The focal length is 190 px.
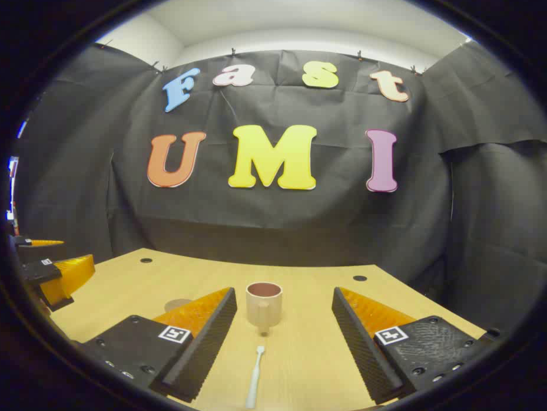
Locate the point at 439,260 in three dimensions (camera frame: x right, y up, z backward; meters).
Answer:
(0.768, -0.290, -0.580)

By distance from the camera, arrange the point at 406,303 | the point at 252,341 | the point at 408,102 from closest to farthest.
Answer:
the point at 252,341 → the point at 406,303 → the point at 408,102

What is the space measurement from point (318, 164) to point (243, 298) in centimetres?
58.2

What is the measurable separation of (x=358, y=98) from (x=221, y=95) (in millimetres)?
665

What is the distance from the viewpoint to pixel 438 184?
0.58m

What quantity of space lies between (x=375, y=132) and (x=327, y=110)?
238 millimetres

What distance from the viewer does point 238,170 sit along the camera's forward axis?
2.410 feet

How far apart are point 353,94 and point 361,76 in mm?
197

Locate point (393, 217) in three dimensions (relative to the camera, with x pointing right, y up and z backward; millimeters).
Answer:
(469, -50, -633)

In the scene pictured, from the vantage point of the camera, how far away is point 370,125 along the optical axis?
0.66m

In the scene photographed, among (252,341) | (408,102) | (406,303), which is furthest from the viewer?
(408,102)

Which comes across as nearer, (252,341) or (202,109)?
(252,341)

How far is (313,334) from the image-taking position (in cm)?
29.7

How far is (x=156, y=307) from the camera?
1.085 feet

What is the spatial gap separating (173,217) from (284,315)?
614 mm

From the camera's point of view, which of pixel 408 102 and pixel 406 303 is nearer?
pixel 406 303

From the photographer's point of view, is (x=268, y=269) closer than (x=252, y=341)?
No

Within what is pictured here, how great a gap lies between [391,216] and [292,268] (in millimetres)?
449

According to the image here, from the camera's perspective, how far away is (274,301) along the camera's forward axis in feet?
1.04

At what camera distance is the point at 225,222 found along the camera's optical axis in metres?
0.71

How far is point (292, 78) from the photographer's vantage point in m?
0.74

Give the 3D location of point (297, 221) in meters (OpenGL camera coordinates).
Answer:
(0.086, -0.066, -0.683)

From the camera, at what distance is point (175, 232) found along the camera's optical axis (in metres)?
0.72
